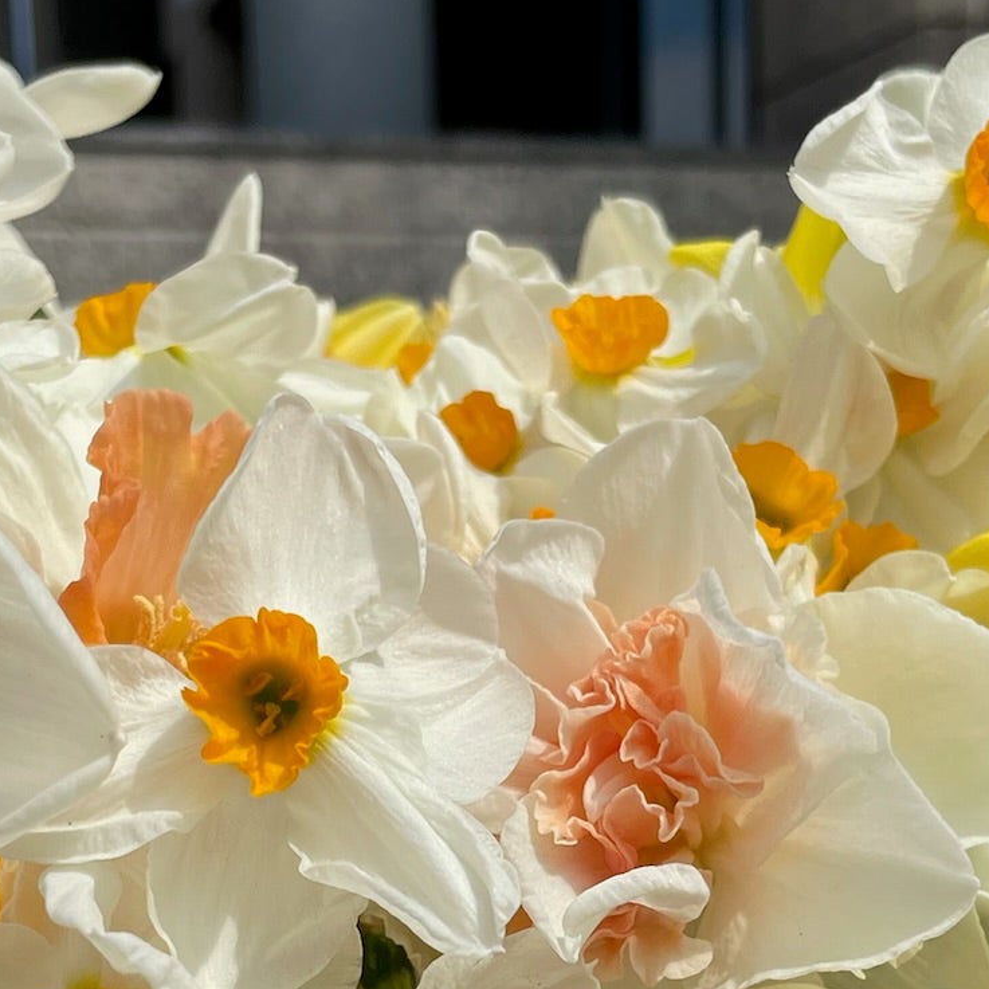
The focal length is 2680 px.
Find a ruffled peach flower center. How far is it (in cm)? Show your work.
Pixel: (650, 776)
Edges: (603, 965), (691, 613)
Span in pixels = √((691 − 603)² + (965 − 613)²) = 363 px
True span ≈ 4.9 cm
Distance from the camera = focal length × true span / span in pixels = 2680 × 4.9 / 363 = 36.2 cm
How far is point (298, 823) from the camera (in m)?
0.341
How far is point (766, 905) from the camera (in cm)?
36.4
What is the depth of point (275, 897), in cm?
34.4
